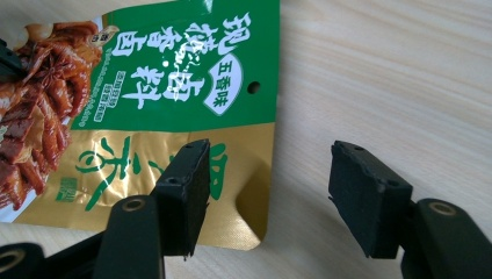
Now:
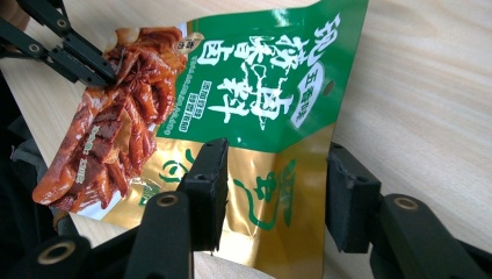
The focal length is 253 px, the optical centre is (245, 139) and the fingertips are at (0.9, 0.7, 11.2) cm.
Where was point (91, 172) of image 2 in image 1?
[1, 175]
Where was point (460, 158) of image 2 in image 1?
[342, 121]
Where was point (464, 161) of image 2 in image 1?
[345, 122]
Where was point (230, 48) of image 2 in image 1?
[143, 38]
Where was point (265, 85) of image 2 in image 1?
[175, 70]
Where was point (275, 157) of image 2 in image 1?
[188, 136]
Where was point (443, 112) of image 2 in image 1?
[329, 83]
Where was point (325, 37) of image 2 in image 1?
[236, 32]
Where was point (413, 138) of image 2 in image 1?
[306, 108]
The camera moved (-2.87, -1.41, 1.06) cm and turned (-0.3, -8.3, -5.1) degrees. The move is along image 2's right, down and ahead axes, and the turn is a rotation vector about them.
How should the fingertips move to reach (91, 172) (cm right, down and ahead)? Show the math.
Match in image 1: (1, 175)
Lens distortion: small
With the camera's turn undone = (1, 175) rotated by (0.3, 8.3, 5.1) degrees = (62, 152)
Disparity in x = 62 − 91 = -29 px
Pixels from centre = 62 − 245 = -183 px
Depth = (focal length × move right − pixels from centre × move ahead) ÷ disparity = (253 × (-2.87) − (-183) × 1.06) ÷ (-29) = (-726.11 − (-193.98)) ÷ (-29) = -532.13 ÷ (-29) = 18.3 cm
Right of the camera ≈ -11.3 cm
Down from the camera ≈ 2.4 cm
Offset = (right, down, depth) − fingertips = (-11.3, 2.4, 18.3) − (0.9, 0.7, 11.2) = (-12.2, 1.7, 7.1) cm
If I closed now, would that point be between the fingertips? no
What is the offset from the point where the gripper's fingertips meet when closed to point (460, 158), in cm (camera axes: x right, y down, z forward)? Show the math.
Match in image 1: (342, 121)
Lens distortion: small
With the camera's turn undone = (342, 121) rotated by (0.3, 8.3, 5.1) degrees = (388, 129)
Disparity in x = 388 − 460 = -72 px
Pixels from centre = 388 − 245 = 143 px
Depth = (focal length × move right − pixels from centre × move ahead) ÷ disparity = (253 × (-2.87) − 143 × 1.06) ÷ (-72) = (-726.11 − 151.58) ÷ (-72) = -877.69 ÷ (-72) = 12.2 cm
Right of the camera = (x − centre x) × depth ÷ focal length = (460 − 245) × 12.2 ÷ 253 = 10.4 cm
Down from the camera = (y − centre y) × depth ÷ focal length = (158 − 139) × 12.2 ÷ 253 = 0.9 cm
Offset = (right, down, depth) − fingertips = (10.4, 0.9, 12.2) − (0.9, 0.7, 11.2) = (9.5, 0.2, 1.0) cm
If I closed now, would that point be between the fingertips? no
